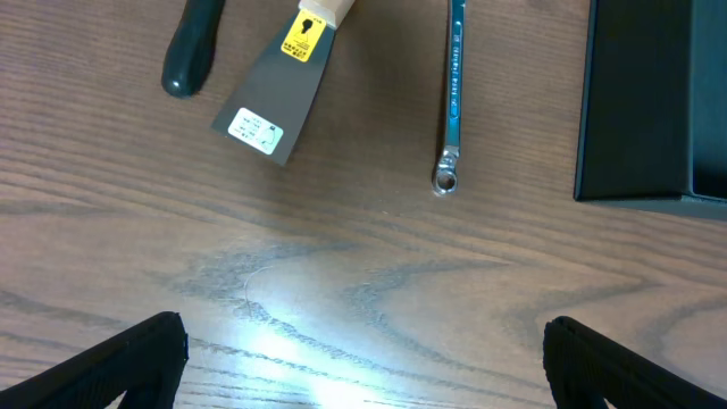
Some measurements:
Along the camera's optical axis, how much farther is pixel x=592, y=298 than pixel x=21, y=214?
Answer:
about 3.8 centimetres
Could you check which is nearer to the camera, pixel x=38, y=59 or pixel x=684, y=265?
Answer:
pixel x=38, y=59
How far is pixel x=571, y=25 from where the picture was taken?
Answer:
about 26.0 centimetres
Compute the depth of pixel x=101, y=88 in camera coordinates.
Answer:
about 22.4 centimetres
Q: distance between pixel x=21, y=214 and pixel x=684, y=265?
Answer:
about 43.9 centimetres
